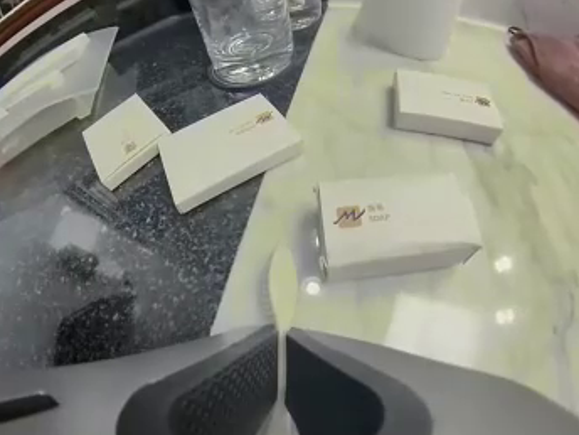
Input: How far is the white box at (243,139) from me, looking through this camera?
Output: The camera is 154 mm from the white box at (243,139).
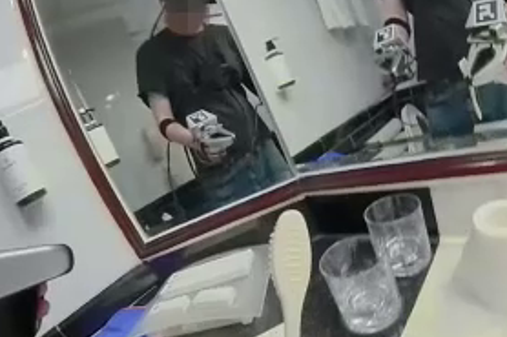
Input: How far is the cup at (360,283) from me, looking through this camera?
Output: The camera is 272 mm from the cup at (360,283).
